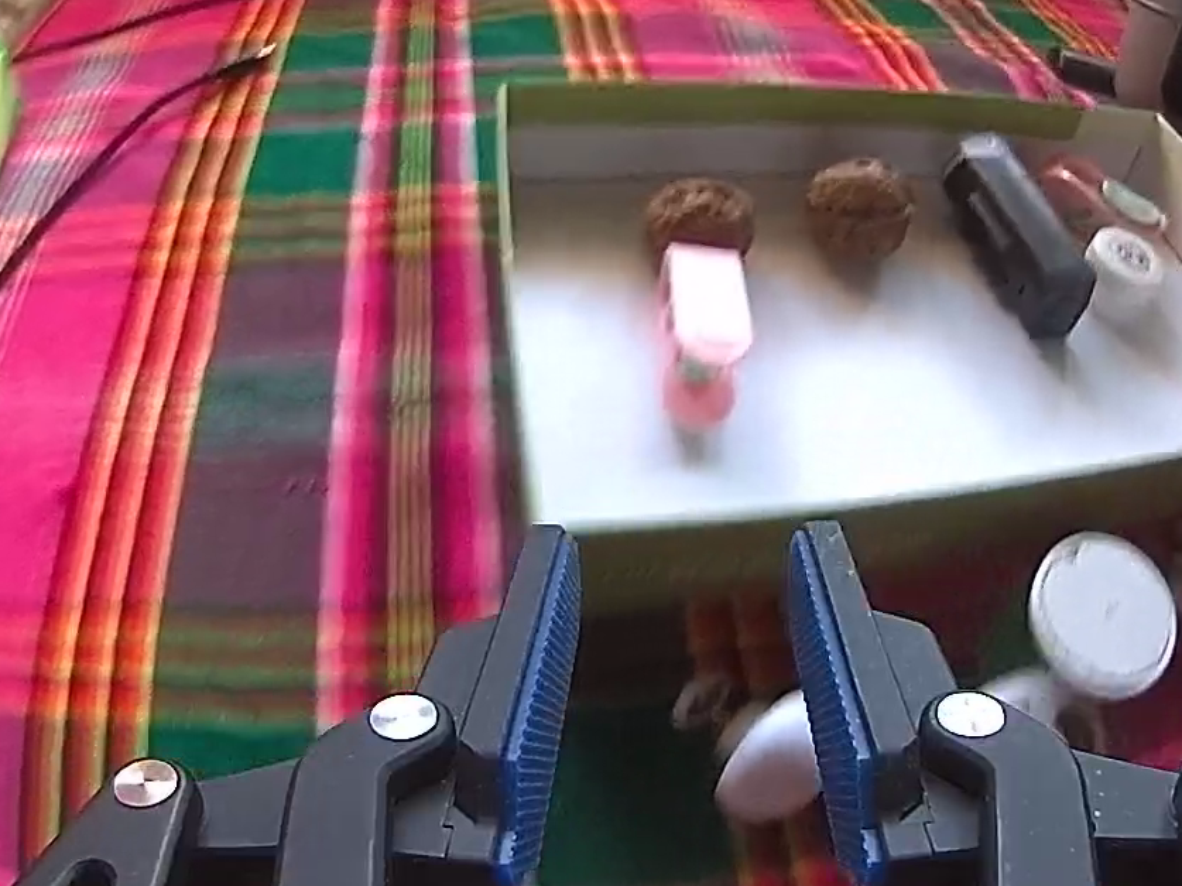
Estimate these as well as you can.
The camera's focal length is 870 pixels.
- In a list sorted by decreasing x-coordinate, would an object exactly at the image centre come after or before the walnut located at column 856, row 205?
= after
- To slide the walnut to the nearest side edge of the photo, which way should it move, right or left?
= right
